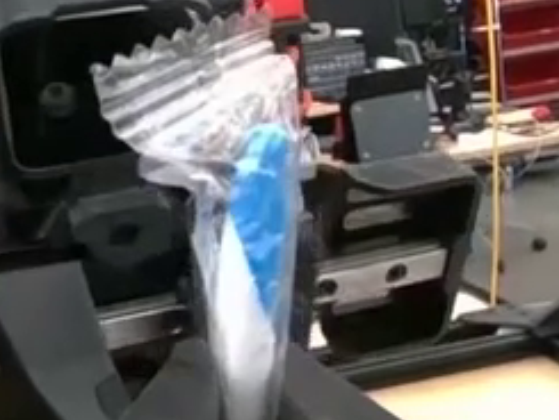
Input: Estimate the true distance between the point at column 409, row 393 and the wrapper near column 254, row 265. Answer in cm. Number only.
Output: 57.7
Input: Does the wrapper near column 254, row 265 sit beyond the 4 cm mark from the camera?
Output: Yes
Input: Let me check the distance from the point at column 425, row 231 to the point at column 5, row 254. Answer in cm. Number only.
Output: 10.6
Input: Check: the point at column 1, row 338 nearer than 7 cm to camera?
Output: No
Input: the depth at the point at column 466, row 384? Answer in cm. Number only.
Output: 64.8
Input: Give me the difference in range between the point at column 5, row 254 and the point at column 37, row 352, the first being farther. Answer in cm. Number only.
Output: 2.4
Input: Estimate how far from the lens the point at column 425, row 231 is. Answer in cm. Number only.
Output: 19.9
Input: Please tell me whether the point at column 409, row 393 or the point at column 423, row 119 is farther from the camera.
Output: point at column 423, row 119
